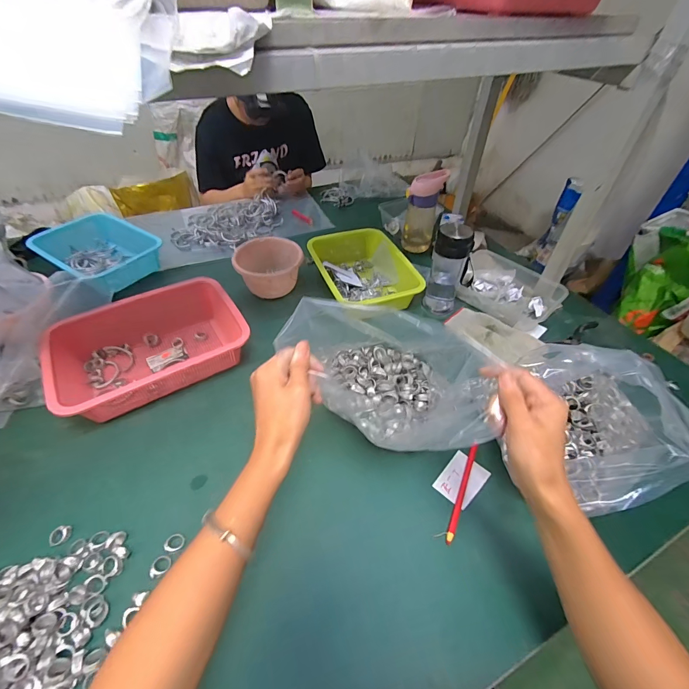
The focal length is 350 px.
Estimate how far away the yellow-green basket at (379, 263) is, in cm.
80.0
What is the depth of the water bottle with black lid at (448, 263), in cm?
72.3
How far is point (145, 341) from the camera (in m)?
0.59
